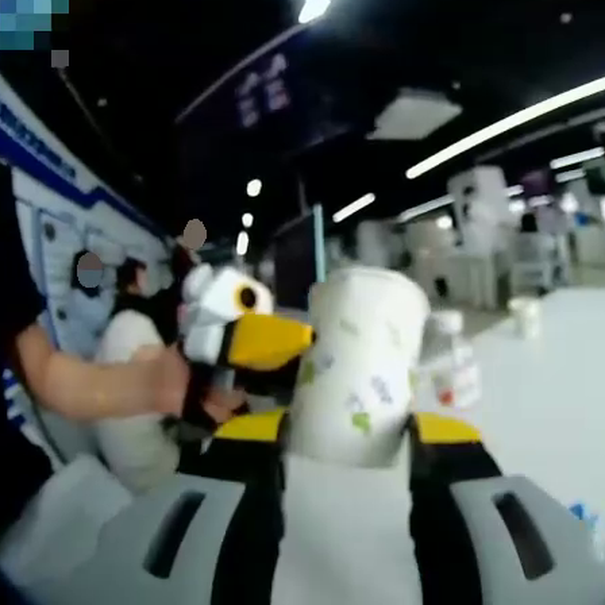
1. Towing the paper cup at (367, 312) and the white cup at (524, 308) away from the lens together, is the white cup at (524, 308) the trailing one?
No
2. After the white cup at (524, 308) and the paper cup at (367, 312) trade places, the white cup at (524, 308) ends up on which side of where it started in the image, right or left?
Left
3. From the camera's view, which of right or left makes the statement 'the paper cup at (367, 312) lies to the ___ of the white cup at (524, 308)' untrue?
Right
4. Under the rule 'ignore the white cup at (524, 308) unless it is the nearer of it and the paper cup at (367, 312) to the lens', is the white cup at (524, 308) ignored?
Yes
